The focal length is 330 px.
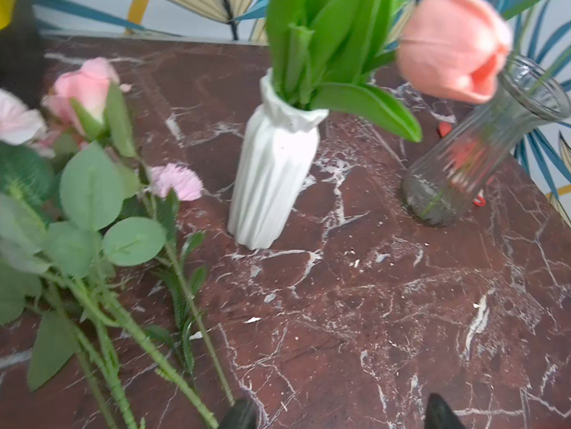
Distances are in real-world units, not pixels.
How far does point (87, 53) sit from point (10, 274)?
0.299 meters

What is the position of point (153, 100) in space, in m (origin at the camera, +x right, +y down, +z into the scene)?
(-0.164, -0.137, 0.461)

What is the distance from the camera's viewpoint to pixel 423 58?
13.1 cm

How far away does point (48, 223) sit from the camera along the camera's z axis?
257mm

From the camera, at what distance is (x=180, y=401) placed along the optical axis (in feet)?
0.961

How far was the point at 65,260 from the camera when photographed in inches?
9.80

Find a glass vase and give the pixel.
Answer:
[481,143]

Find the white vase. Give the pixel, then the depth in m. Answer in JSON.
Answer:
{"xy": [270, 169], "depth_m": 0.277}

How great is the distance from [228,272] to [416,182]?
28.7 centimetres

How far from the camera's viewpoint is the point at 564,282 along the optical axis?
494 millimetres

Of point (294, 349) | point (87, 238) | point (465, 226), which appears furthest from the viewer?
point (465, 226)

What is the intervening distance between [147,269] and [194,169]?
0.418 ft

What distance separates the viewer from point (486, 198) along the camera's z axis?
0.552 meters

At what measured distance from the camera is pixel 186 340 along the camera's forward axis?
302 millimetres

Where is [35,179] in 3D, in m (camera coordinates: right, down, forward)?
(-0.167, -0.022, 0.259)

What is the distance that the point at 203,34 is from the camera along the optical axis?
1.919 ft

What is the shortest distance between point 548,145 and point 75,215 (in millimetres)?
824

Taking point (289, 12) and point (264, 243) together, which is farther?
point (264, 243)

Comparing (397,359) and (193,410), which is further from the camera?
(397,359)
